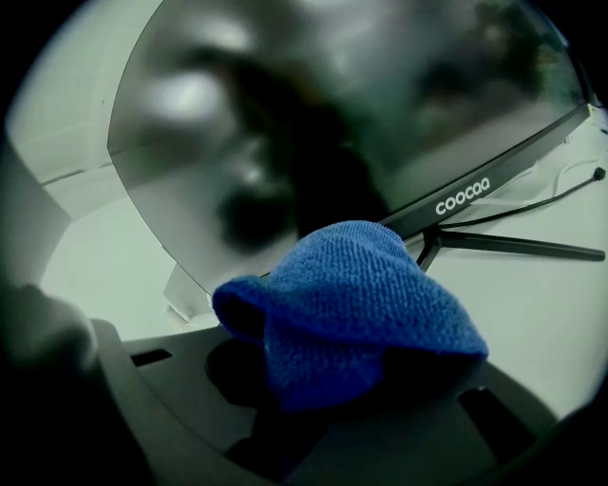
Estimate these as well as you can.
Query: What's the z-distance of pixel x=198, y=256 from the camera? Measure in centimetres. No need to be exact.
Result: Somewhere near 14 cm.
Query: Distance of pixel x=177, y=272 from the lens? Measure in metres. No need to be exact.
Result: Roughly 0.46 m from the viewpoint.
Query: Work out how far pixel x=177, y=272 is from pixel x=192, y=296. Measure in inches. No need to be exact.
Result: Estimated: 6 in.
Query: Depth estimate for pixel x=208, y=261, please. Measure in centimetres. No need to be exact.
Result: The depth is 14 cm.
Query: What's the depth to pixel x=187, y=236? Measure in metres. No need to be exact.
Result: Approximately 0.13 m.
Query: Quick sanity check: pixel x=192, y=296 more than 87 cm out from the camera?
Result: no
